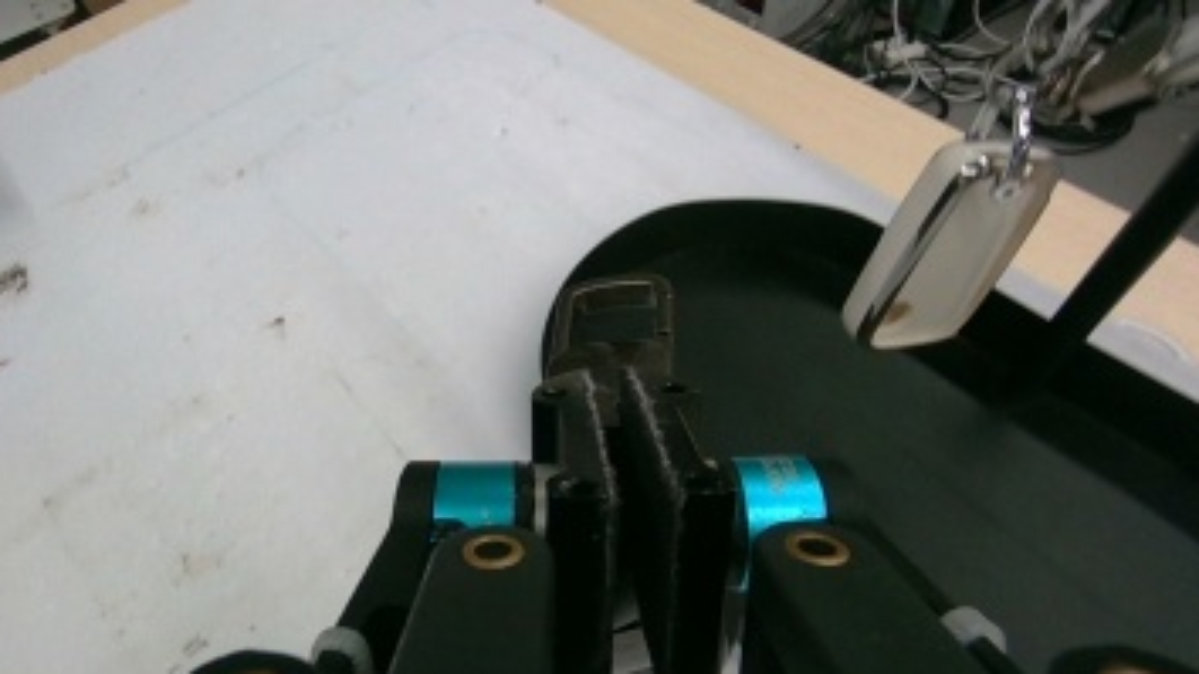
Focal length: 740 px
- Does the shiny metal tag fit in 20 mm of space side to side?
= No
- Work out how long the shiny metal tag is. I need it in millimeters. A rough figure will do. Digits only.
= 68
